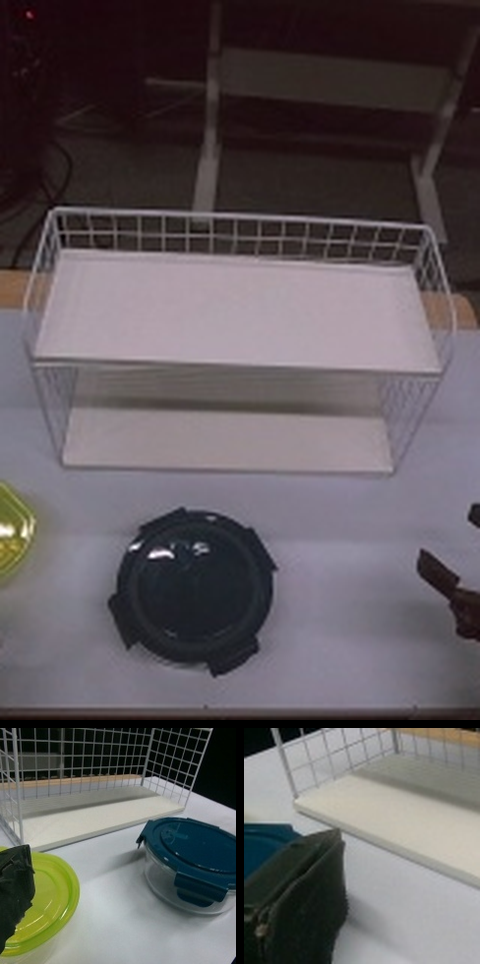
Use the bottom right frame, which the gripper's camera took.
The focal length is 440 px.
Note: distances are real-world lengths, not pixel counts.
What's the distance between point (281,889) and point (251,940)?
1.1 centimeters
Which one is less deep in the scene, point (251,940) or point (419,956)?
point (251,940)
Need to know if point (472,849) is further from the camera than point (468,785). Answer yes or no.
no
